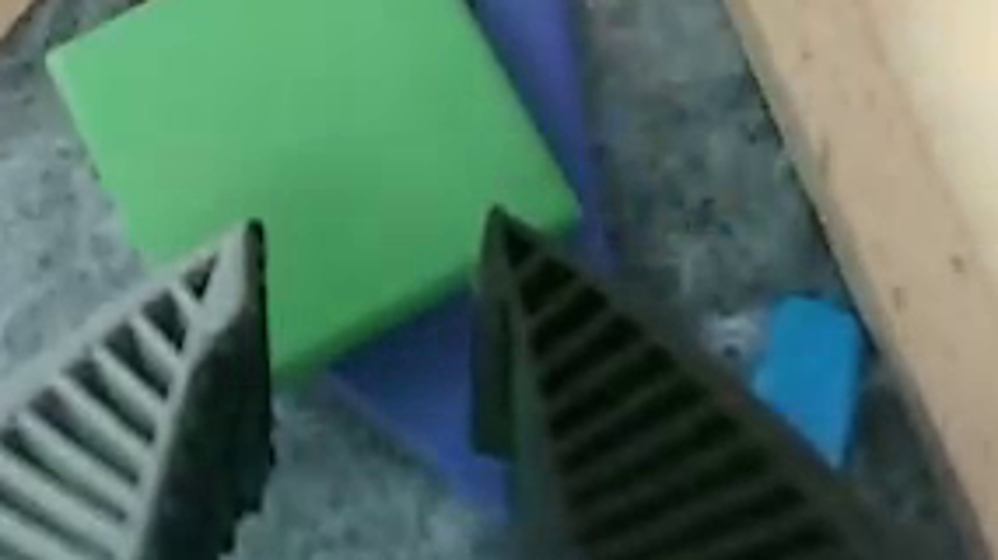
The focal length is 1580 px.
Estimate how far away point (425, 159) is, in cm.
13.5
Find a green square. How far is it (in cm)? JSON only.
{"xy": [316, 92], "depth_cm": 13.7}
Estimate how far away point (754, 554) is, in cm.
9.6
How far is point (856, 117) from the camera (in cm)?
14.4
